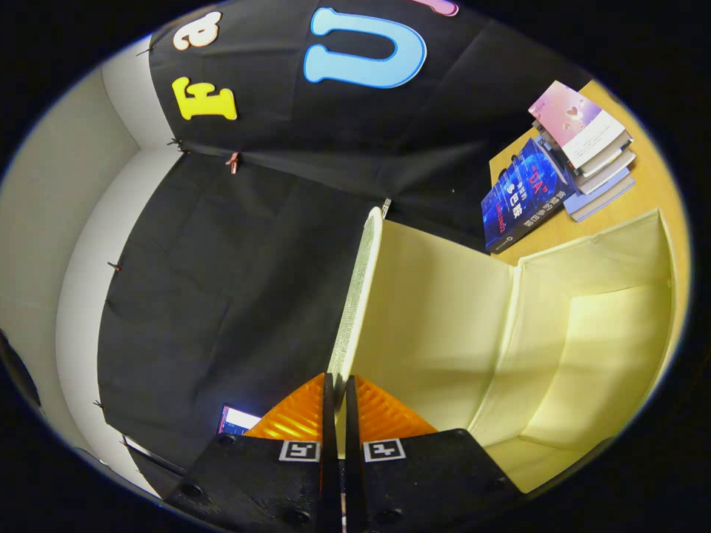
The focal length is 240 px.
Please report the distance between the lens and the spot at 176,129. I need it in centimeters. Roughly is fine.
74 cm
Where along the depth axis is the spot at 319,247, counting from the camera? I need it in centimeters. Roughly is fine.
91 cm
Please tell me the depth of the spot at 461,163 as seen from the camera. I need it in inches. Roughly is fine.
30 in
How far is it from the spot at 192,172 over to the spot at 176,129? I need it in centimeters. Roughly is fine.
30 cm
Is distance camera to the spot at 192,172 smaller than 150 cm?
Yes
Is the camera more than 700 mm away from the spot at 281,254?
Yes
